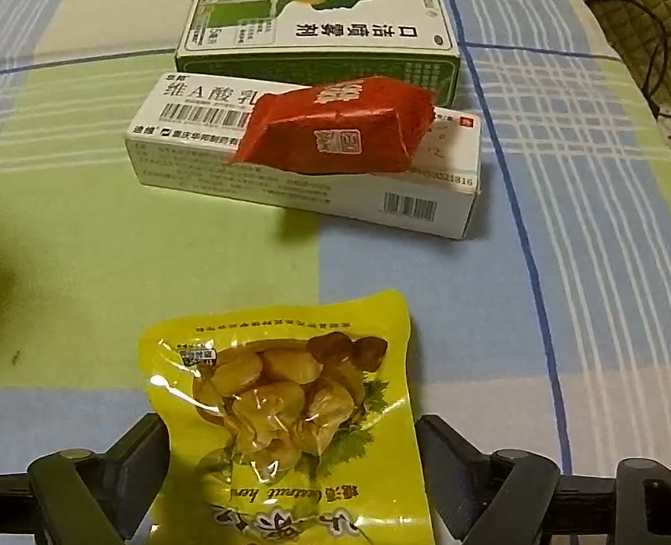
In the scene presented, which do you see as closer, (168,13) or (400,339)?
(400,339)

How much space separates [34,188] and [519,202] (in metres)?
0.19

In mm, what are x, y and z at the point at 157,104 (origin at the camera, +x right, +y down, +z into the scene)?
(-66, -63, 205)

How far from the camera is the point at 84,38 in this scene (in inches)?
10.56

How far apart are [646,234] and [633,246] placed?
0.42 inches

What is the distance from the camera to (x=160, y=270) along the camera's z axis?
0.20 m

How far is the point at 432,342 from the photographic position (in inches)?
7.25

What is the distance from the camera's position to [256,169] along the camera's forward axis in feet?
0.65

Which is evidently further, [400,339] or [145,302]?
[145,302]

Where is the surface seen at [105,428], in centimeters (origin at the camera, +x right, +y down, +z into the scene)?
(-7.0, 4.8, 16.4)

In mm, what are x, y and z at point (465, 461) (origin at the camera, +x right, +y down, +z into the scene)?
(25, 35, 103)

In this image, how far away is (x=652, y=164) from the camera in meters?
0.23

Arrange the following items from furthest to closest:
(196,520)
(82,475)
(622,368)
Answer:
(622,368)
(196,520)
(82,475)

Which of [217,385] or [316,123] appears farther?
[316,123]

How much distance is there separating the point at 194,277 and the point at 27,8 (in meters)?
0.23

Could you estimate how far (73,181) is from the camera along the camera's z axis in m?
0.22

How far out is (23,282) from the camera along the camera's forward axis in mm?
192

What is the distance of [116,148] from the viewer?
0.744ft

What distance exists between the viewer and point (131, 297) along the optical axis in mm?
190

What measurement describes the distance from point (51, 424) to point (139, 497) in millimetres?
78

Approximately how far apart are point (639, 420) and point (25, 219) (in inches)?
9.29

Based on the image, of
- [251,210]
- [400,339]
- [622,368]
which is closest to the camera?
[400,339]
